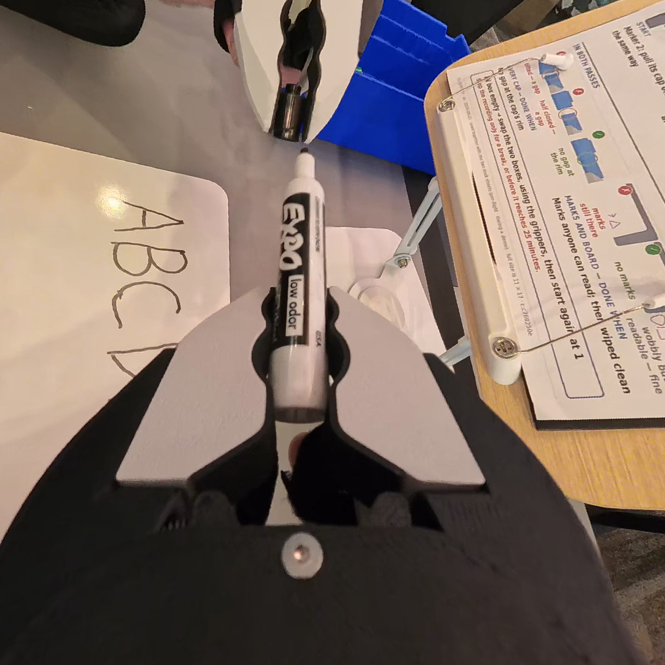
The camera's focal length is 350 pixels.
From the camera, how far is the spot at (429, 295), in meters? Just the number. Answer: 0.455
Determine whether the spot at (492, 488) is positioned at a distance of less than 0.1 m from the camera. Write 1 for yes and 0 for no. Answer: 1
